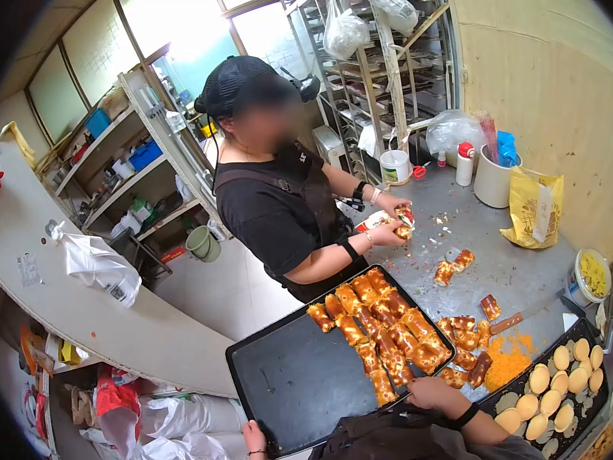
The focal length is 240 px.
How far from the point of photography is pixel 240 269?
2059 mm

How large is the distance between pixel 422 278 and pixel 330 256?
32.5 cm

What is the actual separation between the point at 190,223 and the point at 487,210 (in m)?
2.63

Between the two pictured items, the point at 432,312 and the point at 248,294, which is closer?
the point at 432,312

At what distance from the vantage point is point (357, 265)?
0.78m

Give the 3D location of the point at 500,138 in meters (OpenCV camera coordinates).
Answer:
(0.739, -0.364, 0.629)

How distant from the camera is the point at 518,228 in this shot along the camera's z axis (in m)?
0.55

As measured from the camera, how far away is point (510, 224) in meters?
0.64

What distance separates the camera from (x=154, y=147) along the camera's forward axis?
4.691 feet

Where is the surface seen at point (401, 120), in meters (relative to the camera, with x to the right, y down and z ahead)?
(0.380, -0.453, 0.839)

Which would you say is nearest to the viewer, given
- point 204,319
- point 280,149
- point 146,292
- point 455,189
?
point 280,149

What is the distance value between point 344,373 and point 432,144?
2.953ft

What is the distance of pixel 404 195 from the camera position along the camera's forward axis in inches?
36.78

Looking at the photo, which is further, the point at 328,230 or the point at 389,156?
the point at 389,156

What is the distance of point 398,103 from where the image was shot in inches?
31.01

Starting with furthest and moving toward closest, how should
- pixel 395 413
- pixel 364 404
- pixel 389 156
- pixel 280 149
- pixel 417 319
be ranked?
1. pixel 389 156
2. pixel 280 149
3. pixel 417 319
4. pixel 364 404
5. pixel 395 413

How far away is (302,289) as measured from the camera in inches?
31.80

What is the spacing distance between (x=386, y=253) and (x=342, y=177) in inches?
12.62

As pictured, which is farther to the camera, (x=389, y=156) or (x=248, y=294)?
(x=248, y=294)

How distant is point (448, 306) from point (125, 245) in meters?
2.26

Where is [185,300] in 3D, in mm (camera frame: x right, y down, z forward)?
(-1095, 618, 1841)

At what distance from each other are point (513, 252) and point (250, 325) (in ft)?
5.29

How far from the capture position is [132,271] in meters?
0.76
